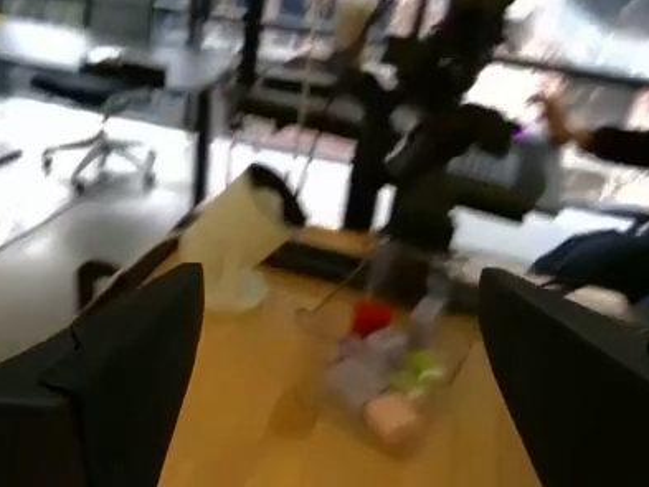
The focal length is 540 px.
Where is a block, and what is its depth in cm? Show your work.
Pixel: (392, 418)
Endpoints: (376, 434), (408, 403)
Size in pixels = sqrt((408 - 376)^2 + (434 - 403)^2) = 45 px
True size: about 4.7 cm
Depth = focal length * true size / size in pixels = 540 * 4.7 / 45 = 56.4 cm
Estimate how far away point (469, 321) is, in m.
0.776
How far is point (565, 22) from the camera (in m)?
3.110
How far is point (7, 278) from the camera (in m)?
2.090
